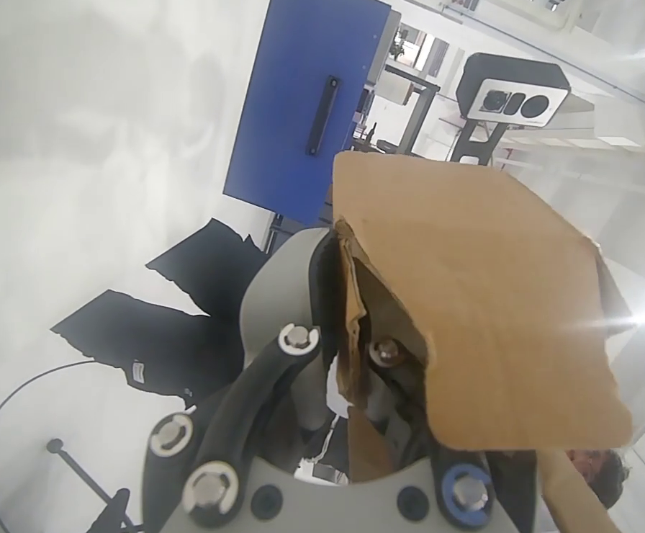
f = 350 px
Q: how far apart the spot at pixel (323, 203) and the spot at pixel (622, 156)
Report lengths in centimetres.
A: Roughly 695.0cm
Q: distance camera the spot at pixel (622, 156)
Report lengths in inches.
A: Roughly 206.2in
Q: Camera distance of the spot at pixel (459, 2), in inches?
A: Roughly 197.8in
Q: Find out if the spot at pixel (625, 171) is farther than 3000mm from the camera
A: Yes
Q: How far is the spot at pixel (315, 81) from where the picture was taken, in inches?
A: Roughly 23.2in
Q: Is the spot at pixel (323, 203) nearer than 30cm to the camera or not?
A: No
